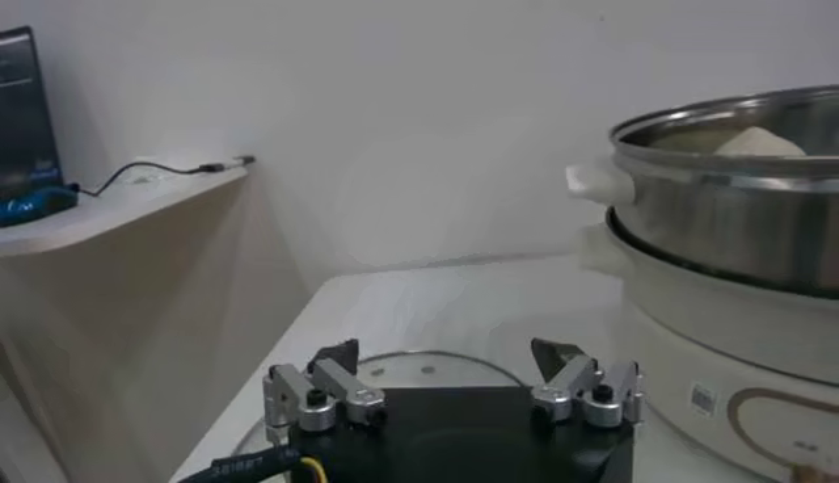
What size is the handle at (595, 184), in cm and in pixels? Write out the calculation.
Physical size: about 5.0 cm
Edges: (567, 182), (635, 187)
Apparent size = sqrt((635 - 567)^2 + (187 - 182)^2) = 68 px
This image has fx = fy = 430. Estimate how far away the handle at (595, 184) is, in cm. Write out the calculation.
Depth = focal length * physical size / apparent size = 430 * 5.0 / 68 = 31.6 cm
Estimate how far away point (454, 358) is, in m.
0.455
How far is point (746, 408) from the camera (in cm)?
26.7
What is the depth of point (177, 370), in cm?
87.4
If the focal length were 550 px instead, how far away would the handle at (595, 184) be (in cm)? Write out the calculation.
Depth = focal length * physical size / apparent size = 550 * 5.0 / 68 = 40.4 cm
